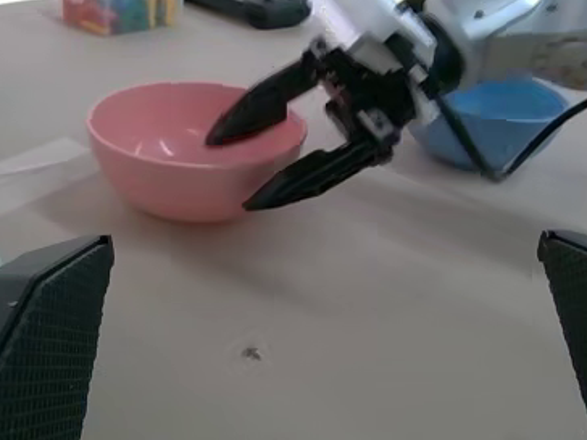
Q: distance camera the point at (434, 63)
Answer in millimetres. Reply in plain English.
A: The distance from the camera to the point at (434, 63) is 340 millimetres.
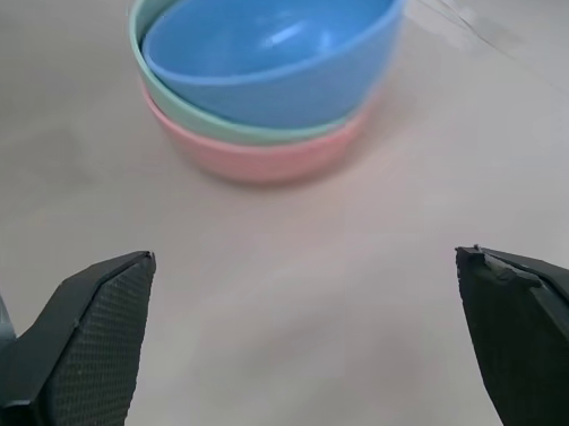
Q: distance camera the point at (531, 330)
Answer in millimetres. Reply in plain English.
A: The distance from the camera to the point at (531, 330) is 72 millimetres.
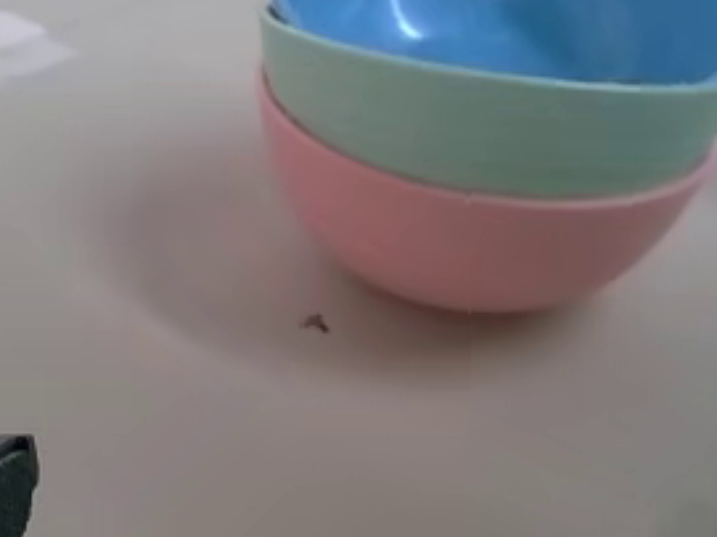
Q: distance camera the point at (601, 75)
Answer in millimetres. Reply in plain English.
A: The distance from the camera to the point at (601, 75) is 334 millimetres.
